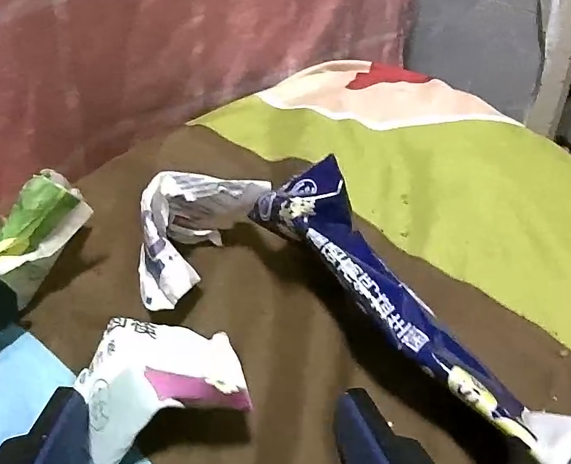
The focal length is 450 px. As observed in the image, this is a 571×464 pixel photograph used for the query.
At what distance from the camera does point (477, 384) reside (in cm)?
10.8

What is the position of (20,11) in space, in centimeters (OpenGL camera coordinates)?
(-12.4, 11.5, -17.3)

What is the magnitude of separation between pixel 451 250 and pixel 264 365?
0.353 feet

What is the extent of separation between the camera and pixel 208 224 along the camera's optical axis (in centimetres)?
17.2

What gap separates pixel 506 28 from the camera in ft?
1.76

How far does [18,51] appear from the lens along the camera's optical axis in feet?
0.60

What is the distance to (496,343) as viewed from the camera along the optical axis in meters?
0.15

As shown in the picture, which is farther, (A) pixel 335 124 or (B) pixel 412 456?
(A) pixel 335 124

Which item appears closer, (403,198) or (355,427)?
(355,427)

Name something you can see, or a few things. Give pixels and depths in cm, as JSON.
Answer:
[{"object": "long dark blue packet", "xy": [382, 302], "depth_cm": 12.4}, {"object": "table", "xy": [498, 201], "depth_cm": 21.8}, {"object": "pink cloth", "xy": [65, 12], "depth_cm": 19.6}]

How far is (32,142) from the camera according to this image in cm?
21.6

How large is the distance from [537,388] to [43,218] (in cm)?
18.5

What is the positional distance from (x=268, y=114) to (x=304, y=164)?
72 millimetres

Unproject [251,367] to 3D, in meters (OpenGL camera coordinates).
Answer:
(-0.010, -0.041, -0.133)

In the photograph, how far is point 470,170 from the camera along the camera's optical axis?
0.23m

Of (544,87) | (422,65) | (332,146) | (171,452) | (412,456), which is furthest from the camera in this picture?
(422,65)

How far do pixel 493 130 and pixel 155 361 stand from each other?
0.26m

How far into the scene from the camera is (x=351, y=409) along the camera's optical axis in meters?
0.10
